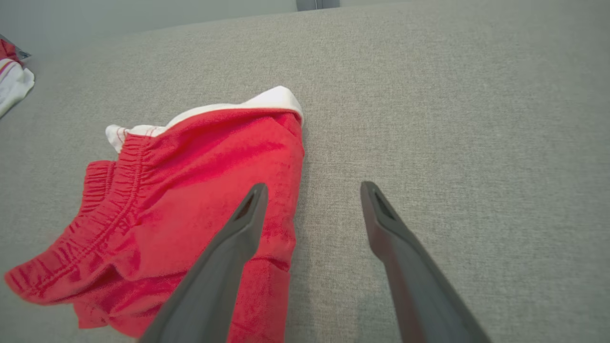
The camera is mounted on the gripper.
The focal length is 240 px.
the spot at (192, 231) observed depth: 137 mm
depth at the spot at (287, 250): 131 mm
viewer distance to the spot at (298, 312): 140 mm
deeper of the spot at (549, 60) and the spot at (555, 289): the spot at (549, 60)
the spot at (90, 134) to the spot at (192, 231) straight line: 194 mm
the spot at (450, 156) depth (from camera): 164 mm
